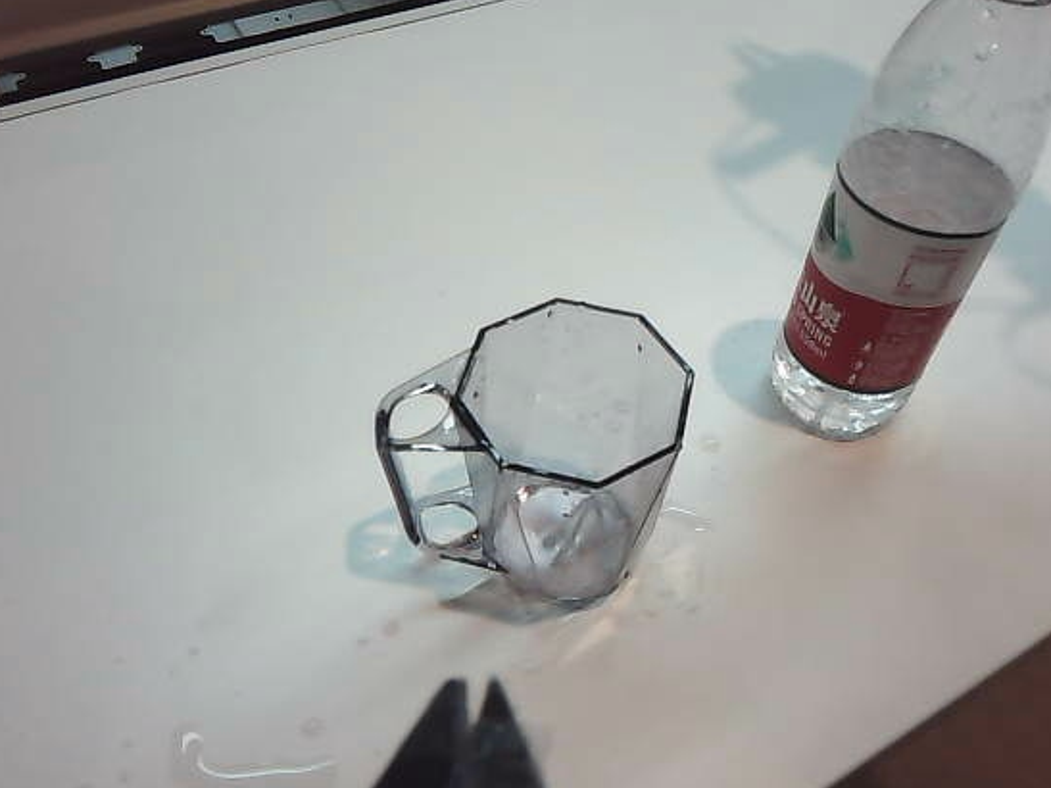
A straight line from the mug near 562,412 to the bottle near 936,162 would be 16 cm long.
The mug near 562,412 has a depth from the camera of 35 cm.
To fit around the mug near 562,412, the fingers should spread 10 cm.
